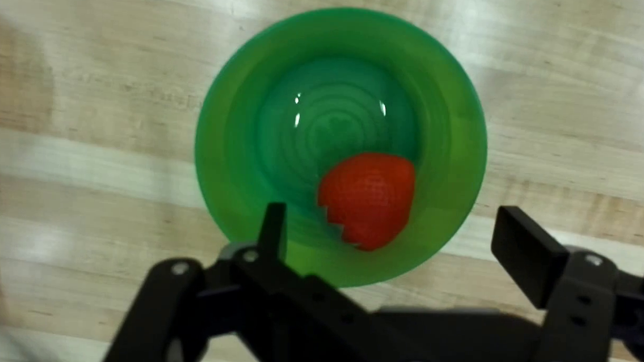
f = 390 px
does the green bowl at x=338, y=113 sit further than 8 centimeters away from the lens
Yep
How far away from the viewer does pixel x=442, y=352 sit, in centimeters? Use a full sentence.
The camera is separated from pixel x=442, y=352 by 8.1 centimeters.
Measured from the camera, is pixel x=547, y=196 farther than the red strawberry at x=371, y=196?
Yep
